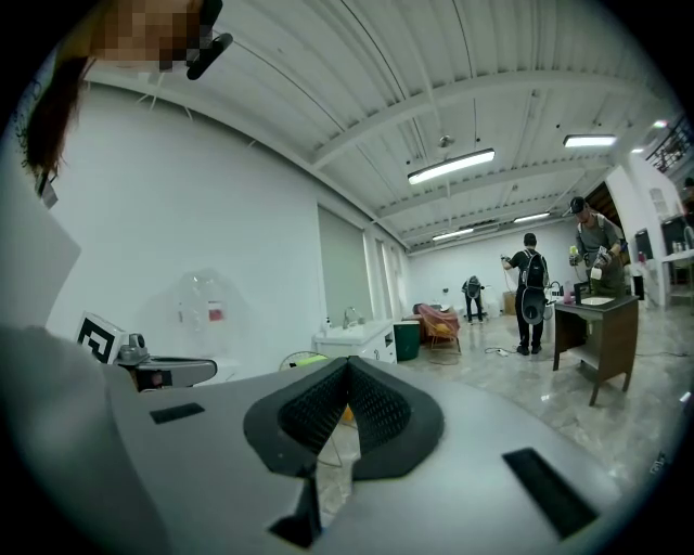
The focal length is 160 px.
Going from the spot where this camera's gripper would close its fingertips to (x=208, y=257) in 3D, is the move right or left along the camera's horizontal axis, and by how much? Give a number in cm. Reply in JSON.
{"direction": "left", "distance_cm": 91.3}

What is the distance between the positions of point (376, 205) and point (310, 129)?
1925 millimetres

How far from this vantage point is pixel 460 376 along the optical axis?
153.9cm

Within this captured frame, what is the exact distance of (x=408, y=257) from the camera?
15.510ft

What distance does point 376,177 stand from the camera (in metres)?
2.217

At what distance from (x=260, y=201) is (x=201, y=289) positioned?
96.5cm

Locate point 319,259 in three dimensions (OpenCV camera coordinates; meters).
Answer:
(-0.334, -0.201, 1.799)

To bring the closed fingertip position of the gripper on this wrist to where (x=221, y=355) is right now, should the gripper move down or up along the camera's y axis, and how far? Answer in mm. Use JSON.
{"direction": "down", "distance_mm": 362}

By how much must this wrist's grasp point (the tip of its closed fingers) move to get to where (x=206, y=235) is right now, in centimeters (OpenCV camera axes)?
(-94.7, -33.3, 76.8)

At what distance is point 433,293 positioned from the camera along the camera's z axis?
4.411m

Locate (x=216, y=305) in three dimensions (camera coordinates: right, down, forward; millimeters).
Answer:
(-682, 141, 701)

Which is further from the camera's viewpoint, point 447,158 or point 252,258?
point 447,158

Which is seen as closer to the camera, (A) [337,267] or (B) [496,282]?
(A) [337,267]

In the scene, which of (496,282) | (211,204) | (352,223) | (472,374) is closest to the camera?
(211,204)

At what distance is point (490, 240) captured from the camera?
3705mm

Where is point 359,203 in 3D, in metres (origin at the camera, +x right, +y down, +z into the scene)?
(0.167, -1.229, 2.564)

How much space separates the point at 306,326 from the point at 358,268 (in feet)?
5.250

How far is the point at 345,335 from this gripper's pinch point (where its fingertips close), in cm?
144.6

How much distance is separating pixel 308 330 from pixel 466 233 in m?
4.713

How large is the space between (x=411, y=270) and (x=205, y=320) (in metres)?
4.820

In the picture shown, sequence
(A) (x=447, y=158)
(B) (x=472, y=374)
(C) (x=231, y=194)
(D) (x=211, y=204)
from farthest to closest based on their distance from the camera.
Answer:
(A) (x=447, y=158)
(B) (x=472, y=374)
(C) (x=231, y=194)
(D) (x=211, y=204)

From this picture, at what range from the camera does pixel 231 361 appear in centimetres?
69.4

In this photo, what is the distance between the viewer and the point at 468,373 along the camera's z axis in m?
1.545

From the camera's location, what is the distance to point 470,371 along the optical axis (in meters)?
1.590

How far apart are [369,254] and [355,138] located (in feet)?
6.926

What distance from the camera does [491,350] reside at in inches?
75.13

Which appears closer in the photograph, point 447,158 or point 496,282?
point 447,158
